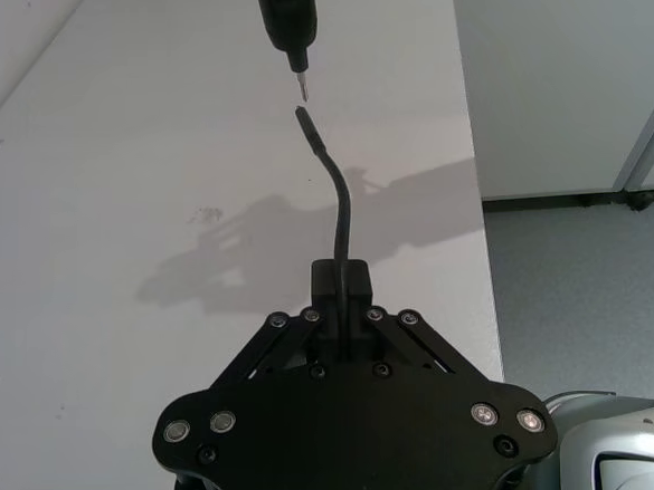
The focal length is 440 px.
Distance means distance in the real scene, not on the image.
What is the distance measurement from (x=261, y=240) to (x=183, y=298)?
0.073 meters

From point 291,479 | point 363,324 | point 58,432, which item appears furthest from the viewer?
point 58,432

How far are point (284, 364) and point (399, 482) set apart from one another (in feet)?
0.184

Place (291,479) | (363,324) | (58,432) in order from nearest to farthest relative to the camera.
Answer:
(291,479) < (363,324) < (58,432)

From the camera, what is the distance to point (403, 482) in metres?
0.091

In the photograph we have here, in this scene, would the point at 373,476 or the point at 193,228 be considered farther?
the point at 193,228

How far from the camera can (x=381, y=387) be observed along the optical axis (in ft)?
0.371

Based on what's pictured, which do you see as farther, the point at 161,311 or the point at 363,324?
the point at 161,311

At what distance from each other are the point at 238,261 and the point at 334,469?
0.843ft

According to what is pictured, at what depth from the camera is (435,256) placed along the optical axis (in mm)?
328

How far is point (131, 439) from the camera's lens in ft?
0.897

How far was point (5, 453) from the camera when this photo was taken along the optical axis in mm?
277

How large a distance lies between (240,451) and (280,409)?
0.046ft

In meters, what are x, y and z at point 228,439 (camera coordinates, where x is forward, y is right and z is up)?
(0.101, -0.023, -0.045)

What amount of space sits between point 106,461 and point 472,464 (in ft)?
0.839

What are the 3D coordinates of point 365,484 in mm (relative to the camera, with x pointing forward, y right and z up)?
(91, 8, -50)

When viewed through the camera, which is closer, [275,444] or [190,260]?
[275,444]

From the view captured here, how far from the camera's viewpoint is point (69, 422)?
11.18 inches

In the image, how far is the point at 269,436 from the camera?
10.1 cm

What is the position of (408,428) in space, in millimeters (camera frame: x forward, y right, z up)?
(103, 19, -43)

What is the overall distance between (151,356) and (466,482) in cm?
26.0

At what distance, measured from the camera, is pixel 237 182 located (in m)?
0.391

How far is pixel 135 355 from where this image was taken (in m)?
0.304
